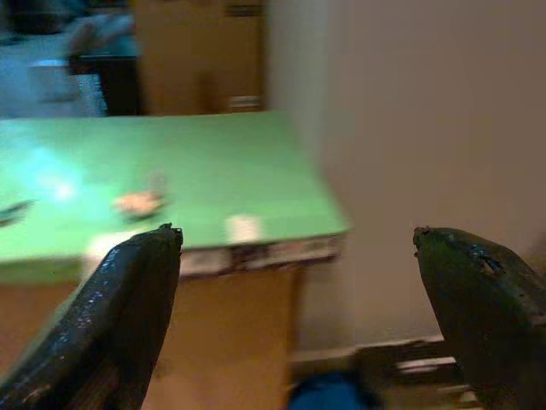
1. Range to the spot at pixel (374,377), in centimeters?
80.9 cm
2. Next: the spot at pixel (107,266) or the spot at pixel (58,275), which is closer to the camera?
The spot at pixel (107,266)
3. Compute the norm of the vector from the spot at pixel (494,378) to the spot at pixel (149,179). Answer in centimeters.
51.4 cm
